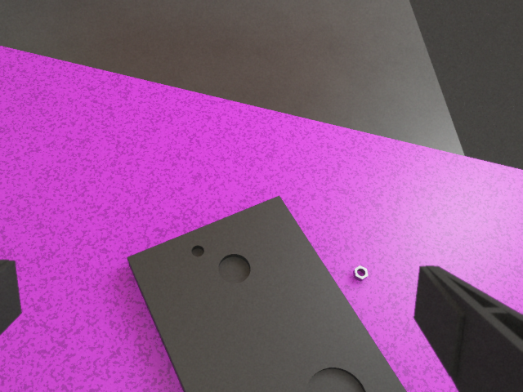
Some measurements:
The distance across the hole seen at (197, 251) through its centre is 0.9 centimetres.
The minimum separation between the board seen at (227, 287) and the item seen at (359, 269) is 2.1 centimetres.
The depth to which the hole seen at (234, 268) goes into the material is 0.5 centimetres.
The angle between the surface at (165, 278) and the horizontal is 0°.
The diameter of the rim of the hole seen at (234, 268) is 2.3 centimetres.
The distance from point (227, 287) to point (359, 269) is 10.3 centimetres.
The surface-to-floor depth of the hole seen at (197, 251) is 0.5 centimetres.
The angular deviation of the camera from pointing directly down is 34°.
